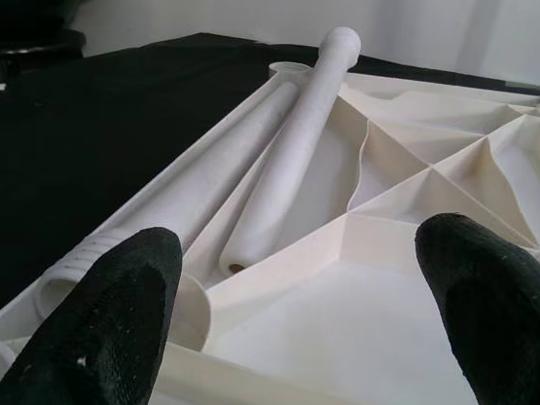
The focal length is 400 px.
Q1. What's the camera's distance to the tabletop at [424, 208]? Answer in a sentence.
A1. That's 0.238 m.

Q2. Estimate how far the surface at [371, 235] lies from the tabletop at [424, 208] in the physical scene. Answer in a sentence.
A2. It comes to 0.060 m.

Q3. depth of the surface at [162, 49]
Tell me briefly.
A3. Close to 0.713 m.

Q4. Please verify whether the lens is less than 0.1 m from the surface at [113, 375].
A4. yes

Q5. Which is closer to the camera if you compare the surface at [88, 132] and the surface at [371, 235]? Answer in a sentence.
A5. The surface at [371, 235] is the nearer one.

Q6. Check whether the distance from the camera to the surface at [6, 227] exceeds 0.6 m.
A6. no

Q7. How long would a straight line from the surface at [6, 227] to the surface at [445, 226] be? Answer in a sentence.
A7. That's roughly 0.264 m.

